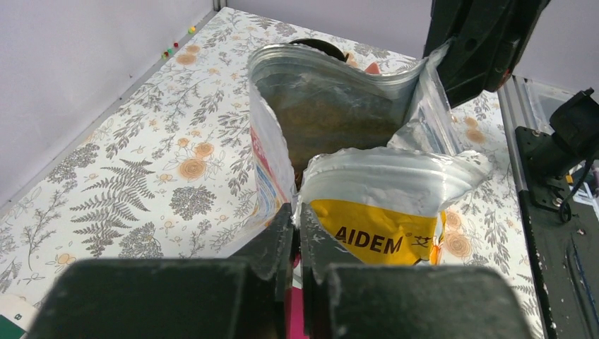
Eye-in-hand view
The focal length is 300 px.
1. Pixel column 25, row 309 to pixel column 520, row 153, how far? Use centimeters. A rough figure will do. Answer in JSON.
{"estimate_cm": 78}
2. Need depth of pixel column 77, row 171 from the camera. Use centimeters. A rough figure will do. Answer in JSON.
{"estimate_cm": 44}
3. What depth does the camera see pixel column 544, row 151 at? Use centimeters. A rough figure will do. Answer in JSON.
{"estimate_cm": 53}
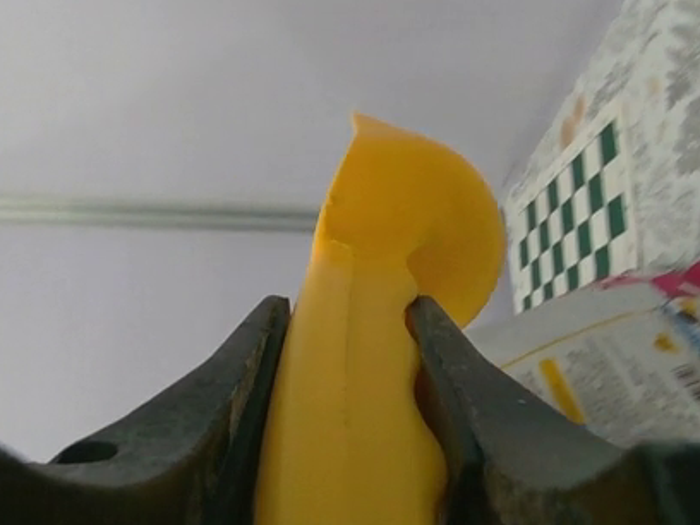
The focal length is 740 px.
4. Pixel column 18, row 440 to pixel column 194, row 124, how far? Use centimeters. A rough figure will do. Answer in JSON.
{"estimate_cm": 46}
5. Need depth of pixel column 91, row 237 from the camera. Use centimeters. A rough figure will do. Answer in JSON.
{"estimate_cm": 106}
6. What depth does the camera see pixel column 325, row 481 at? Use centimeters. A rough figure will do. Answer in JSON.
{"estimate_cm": 9}
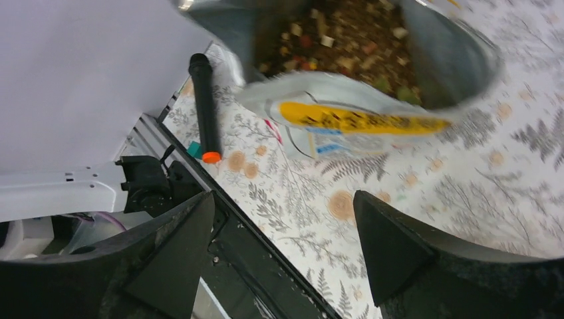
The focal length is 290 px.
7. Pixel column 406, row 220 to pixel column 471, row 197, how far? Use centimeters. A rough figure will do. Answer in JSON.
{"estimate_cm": 29}
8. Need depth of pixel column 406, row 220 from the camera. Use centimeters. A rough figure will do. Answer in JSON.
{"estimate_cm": 10}
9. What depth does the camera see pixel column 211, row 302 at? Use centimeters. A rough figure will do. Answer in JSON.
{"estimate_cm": 48}
